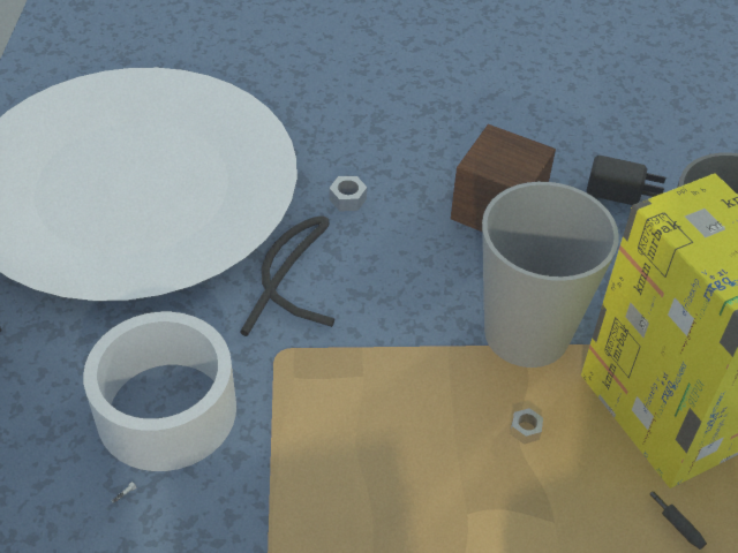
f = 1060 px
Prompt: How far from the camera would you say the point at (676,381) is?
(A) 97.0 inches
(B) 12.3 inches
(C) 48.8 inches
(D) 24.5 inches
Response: D

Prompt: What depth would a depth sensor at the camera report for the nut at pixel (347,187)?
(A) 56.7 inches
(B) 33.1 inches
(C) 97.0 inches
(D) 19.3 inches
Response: B

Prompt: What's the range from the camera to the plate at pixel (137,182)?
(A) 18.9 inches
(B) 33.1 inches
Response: B

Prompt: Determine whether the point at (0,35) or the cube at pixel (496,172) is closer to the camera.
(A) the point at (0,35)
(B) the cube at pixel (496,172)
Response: B

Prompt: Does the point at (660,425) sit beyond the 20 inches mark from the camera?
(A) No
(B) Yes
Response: B

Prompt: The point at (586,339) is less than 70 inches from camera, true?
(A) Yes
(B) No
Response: A

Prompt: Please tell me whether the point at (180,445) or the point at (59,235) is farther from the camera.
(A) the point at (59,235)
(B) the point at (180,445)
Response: A

